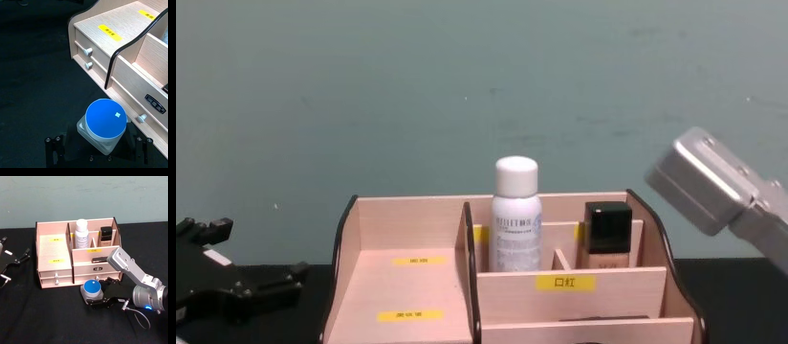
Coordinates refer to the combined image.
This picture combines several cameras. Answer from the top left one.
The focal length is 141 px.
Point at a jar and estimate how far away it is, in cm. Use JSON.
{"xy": [106, 125], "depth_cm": 17.6}
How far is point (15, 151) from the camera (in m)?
0.20
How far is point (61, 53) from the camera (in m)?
0.32
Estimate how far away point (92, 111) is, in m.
0.19
